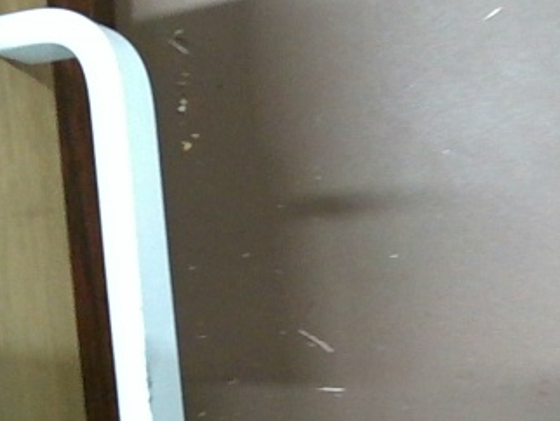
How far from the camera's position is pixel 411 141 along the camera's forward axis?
268mm

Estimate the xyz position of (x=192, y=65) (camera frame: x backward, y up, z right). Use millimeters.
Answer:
(-309, 64, -38)

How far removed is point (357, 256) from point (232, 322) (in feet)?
0.215

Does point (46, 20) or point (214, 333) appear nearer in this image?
point (46, 20)

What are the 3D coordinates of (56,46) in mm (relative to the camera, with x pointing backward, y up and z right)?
(-149, 34, -46)

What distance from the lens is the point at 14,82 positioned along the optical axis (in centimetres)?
16.2

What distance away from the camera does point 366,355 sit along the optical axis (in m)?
0.276

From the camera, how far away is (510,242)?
0.826ft

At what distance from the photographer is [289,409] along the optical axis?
0.952 feet

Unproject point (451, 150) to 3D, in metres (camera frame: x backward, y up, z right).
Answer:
(-0.261, 0.024, 0.068)

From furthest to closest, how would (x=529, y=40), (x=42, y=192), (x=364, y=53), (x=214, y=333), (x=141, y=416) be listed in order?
(x=214, y=333)
(x=364, y=53)
(x=529, y=40)
(x=42, y=192)
(x=141, y=416)

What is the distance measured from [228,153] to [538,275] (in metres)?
0.141

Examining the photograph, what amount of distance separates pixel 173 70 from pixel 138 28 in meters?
0.027

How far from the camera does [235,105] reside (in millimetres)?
301

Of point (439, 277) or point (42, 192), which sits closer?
point (42, 192)

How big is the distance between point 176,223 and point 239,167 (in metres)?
0.040

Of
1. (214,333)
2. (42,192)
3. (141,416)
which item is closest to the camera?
(141,416)

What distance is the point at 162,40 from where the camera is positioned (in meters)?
0.316

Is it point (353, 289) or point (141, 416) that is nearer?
point (141, 416)

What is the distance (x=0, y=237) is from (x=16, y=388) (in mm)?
33

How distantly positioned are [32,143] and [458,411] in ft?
0.609

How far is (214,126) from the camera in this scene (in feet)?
1.000

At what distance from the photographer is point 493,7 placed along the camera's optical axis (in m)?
0.255
